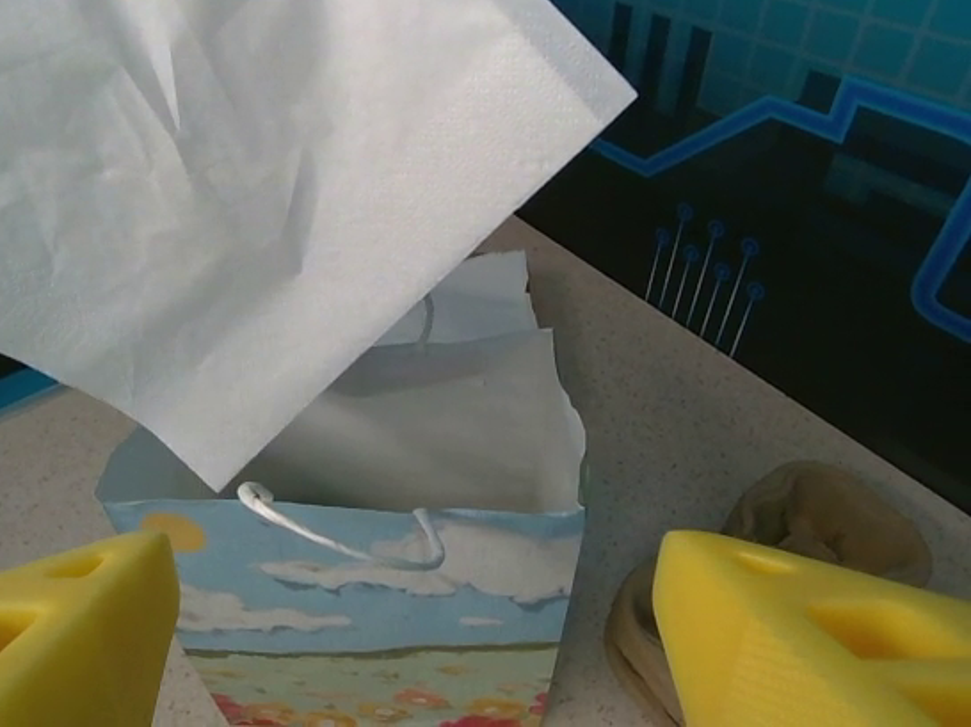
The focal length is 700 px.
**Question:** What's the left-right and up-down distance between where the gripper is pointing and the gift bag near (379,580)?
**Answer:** 1.4 cm to the left, 18.4 cm down.

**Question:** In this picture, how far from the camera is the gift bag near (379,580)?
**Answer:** 32.2 cm.

